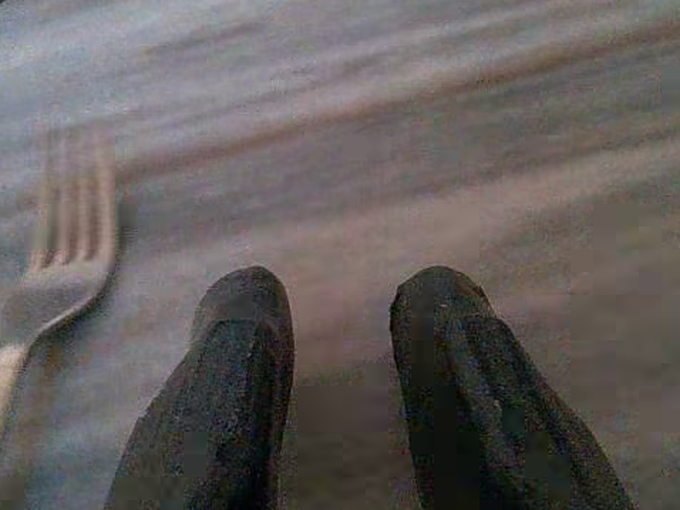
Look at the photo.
What is the depth value of the spot at pixel <174, 259> in cm?
13.5 centimetres
How far away from the viewer does the spot at pixel <521, 428> sit in cm?
6.6 centimetres
Not the pixel distance, the real one: how far is the spot at pixel <643, 281> from the spot at pixel <521, 428> in cm?
5.5 centimetres
what depth is the spot at pixel <384, 274> at
(in cm)
12.1 centimetres
Quick one: depth of the spot at pixel <643, 281> in cm?
10.7 centimetres
